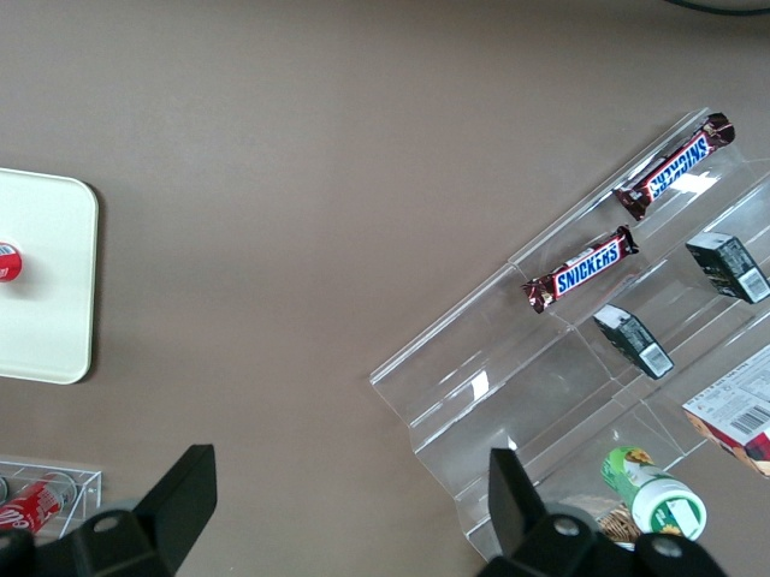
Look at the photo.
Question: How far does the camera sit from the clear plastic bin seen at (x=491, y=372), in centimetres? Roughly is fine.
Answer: 60

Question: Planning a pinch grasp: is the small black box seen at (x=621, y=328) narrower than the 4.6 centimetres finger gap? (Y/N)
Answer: Y.

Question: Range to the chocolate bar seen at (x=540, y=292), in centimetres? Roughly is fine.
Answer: 53

